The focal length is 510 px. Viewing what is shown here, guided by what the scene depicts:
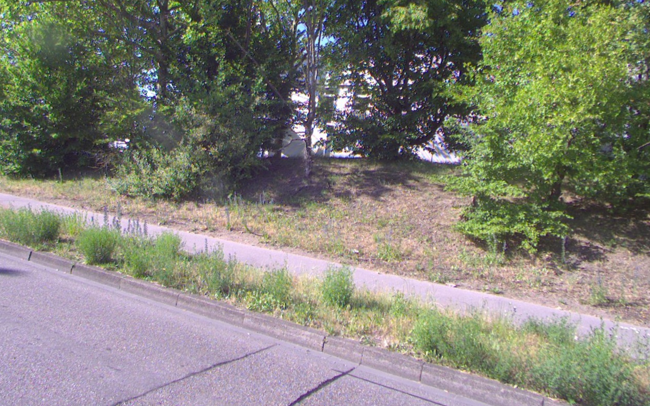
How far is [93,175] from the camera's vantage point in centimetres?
1629

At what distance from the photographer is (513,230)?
974cm

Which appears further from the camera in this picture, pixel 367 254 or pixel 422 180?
pixel 422 180

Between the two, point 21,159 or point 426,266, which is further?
point 21,159

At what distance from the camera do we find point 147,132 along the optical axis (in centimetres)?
1712

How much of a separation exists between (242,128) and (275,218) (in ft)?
12.0

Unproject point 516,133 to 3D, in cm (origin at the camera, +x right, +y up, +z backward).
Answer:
(403, 143, -1124)

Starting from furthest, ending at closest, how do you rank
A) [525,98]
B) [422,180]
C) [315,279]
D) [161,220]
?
[422,180]
[161,220]
[525,98]
[315,279]

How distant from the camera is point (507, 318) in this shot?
20.1ft

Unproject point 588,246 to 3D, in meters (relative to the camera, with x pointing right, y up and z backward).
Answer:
(4.97, -0.79, -10.29)

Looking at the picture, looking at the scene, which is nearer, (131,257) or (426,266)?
(131,257)

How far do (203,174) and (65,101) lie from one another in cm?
598

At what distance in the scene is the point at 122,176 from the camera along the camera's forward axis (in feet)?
47.3

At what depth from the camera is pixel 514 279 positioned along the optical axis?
9263mm

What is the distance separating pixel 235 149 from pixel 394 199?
4323 mm

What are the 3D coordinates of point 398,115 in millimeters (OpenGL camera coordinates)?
(2272, 2655, -16285)

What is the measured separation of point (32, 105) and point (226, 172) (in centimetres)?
785

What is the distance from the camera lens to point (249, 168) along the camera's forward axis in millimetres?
14090

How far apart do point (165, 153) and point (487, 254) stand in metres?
8.84

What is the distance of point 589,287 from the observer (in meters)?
8.92

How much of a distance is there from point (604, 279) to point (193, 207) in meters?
9.18

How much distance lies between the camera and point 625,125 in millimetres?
9510

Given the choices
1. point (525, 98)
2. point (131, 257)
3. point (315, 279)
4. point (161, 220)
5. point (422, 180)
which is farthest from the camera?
point (422, 180)
